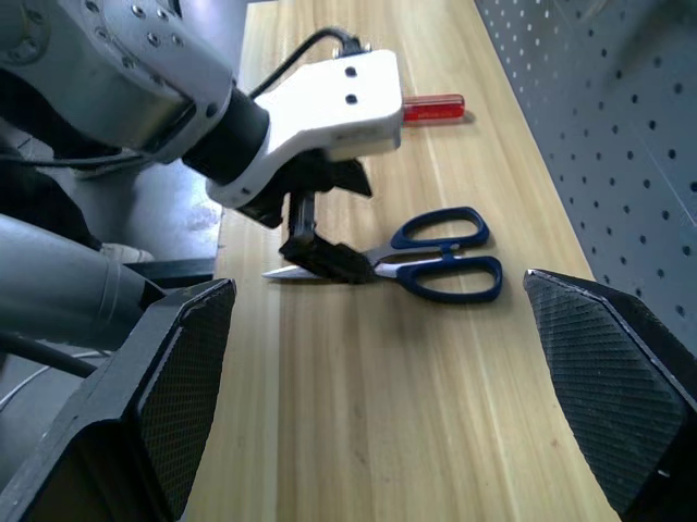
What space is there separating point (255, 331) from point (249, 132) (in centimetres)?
15.0

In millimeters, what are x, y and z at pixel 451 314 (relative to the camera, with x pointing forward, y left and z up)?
(310, -79, -40)

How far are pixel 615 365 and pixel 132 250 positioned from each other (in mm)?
1141

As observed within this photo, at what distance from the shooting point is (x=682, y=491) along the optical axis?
0.06 metres

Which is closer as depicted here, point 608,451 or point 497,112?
point 608,451

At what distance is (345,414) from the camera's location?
0.28 m

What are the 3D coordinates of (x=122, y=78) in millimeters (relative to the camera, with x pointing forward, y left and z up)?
(172, 89, 74)

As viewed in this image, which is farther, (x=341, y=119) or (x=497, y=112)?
(x=497, y=112)

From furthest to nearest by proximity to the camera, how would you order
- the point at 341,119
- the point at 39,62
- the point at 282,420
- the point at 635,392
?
the point at 282,420
the point at 341,119
the point at 39,62
the point at 635,392

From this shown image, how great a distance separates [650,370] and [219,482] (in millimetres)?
260

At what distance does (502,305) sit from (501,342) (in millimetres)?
30

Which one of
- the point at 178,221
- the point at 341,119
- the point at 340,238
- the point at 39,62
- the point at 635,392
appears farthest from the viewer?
the point at 178,221

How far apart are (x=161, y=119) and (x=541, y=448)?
278 millimetres

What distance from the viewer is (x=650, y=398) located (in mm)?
64

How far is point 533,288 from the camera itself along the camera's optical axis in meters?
0.10

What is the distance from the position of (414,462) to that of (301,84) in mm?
230

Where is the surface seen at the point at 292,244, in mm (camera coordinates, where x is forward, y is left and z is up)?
(267, 31, 10)

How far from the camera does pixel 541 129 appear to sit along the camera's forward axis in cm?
38.5

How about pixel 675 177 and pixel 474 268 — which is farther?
pixel 474 268

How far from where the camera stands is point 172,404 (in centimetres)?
6.7

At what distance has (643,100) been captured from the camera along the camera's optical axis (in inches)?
10.00

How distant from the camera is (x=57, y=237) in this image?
0.40 meters

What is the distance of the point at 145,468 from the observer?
0.199 ft
